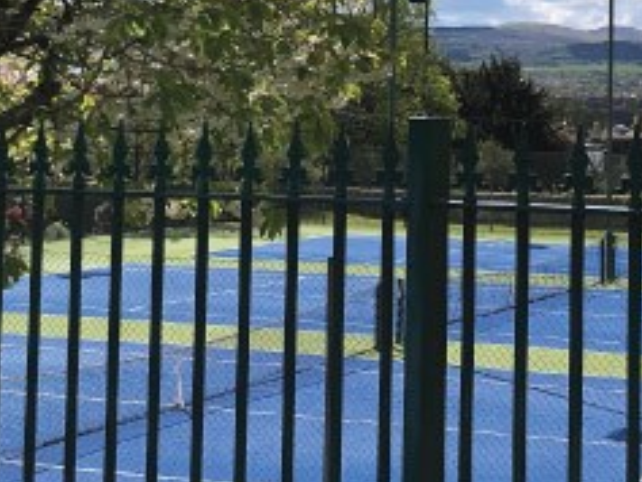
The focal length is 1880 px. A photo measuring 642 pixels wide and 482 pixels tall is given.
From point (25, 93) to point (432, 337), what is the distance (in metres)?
5.85

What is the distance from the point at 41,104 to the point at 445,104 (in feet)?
105

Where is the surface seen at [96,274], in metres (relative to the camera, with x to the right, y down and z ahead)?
(-5.16, 0.78, 43.37)

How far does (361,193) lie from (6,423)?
21.0 metres

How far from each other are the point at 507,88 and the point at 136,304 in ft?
108

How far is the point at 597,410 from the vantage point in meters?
25.0

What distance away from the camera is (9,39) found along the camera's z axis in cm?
867

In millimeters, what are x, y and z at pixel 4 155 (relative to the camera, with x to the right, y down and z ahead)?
(-845, -227, 5051)

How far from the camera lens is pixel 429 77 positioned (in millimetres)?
10961

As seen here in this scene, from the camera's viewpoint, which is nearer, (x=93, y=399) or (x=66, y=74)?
(x=66, y=74)

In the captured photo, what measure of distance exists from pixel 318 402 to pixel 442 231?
73.6 ft

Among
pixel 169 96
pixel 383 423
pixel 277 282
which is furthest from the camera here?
pixel 277 282

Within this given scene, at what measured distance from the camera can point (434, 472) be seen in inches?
180

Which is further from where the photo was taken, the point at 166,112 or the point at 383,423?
the point at 166,112

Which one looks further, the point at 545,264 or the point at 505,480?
the point at 545,264

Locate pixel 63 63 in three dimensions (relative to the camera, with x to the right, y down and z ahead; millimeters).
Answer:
(-1175, -810, 8660)

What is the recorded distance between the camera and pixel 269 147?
967 cm

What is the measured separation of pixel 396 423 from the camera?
2465 centimetres

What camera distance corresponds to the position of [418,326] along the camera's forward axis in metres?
4.53

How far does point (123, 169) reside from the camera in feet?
15.7

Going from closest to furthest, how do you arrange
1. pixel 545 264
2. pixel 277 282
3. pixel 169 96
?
1. pixel 169 96
2. pixel 277 282
3. pixel 545 264

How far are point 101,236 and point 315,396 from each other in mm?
25193

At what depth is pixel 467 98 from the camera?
67.1 m
